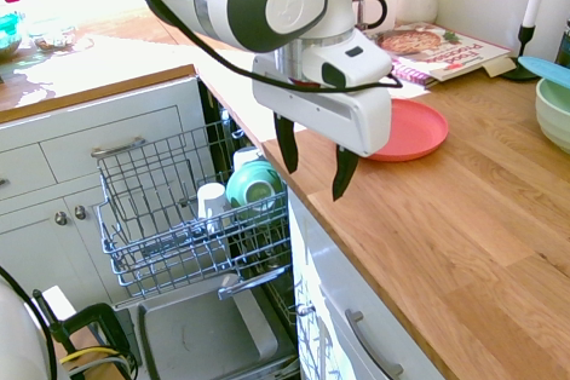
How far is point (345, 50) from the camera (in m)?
0.49
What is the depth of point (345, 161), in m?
0.57
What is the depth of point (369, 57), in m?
0.49
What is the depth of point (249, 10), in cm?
38.9
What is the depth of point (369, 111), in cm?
49.0
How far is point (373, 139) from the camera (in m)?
0.51
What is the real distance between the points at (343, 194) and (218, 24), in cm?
28.8
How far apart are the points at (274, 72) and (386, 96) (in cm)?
14.9
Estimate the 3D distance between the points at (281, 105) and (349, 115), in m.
0.11
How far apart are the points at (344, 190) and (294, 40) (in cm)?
24.2
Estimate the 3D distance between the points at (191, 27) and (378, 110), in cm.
20.8
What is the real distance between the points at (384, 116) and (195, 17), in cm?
22.0
